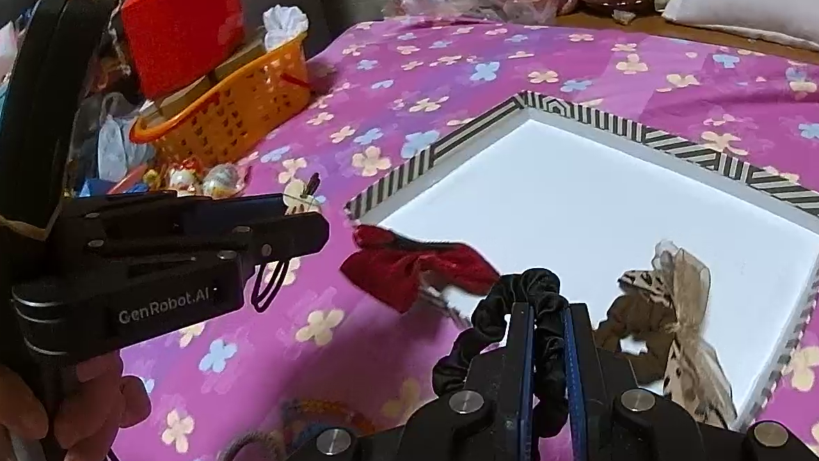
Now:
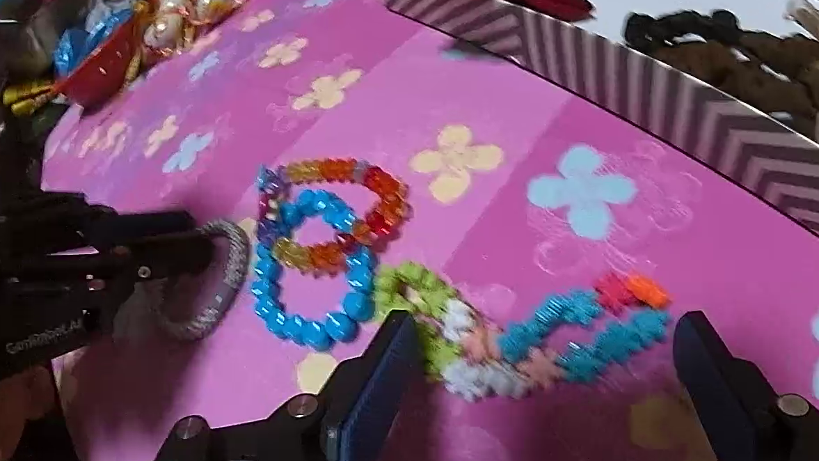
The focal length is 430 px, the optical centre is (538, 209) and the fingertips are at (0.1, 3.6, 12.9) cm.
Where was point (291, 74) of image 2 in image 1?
[292, 301]
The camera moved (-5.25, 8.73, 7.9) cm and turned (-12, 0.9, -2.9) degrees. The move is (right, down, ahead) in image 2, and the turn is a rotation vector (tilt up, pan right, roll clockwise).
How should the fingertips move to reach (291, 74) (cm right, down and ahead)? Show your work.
In image 1: (292, 301)
Lens distortion: too large to triangulate
Estimated depth ~ 23.5 cm
Right of the camera ~ -16.0 cm
Down from the camera ~ -8.7 cm
Offset = (right, down, depth) - fingertips = (-16.0, -8.7, 23.5) - (0.1, 3.6, 12.9) = (-16.1, -12.3, 10.6) cm
Between the fingers? no
